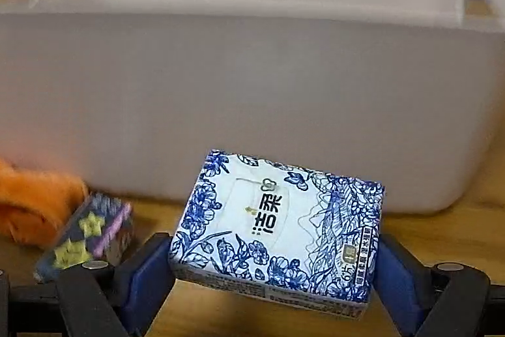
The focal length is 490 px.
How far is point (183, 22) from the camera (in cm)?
16.2
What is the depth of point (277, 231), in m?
0.14
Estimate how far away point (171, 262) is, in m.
0.13
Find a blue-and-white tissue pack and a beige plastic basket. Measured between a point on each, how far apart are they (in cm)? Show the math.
Blue-and-white tissue pack: pixel (281, 232), depth ≈ 13.5 cm
Beige plastic basket: pixel (239, 99), depth ≈ 18.5 cm
Difference in the image plane ≈ 4.3 cm
Depth difference = 18.5 - 13.5 = 5.0 cm
Straight-line distance = √(difference in the image plane² + depth difference²) = √(4.3² + 5.0²) = 6.6 cm
